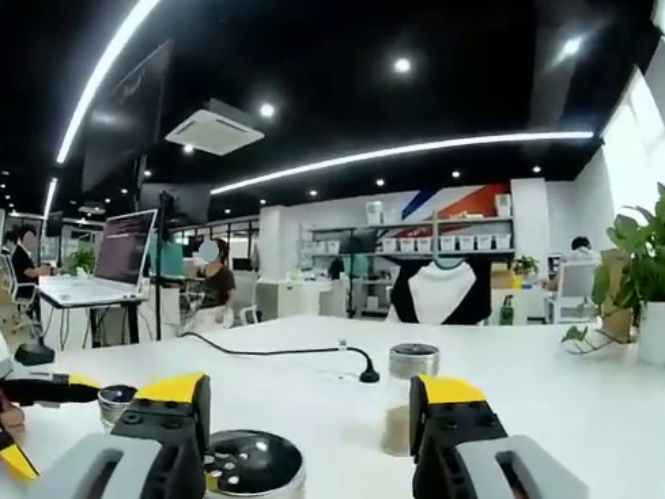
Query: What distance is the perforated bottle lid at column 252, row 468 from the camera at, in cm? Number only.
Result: 8.8
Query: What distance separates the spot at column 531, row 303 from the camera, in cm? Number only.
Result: 219.4
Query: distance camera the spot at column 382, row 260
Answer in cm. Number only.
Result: 523.8
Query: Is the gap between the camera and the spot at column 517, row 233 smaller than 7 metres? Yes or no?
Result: yes
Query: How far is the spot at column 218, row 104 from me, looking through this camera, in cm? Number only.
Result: 258.9
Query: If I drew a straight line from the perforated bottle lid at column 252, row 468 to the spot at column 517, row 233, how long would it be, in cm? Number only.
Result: 506.6
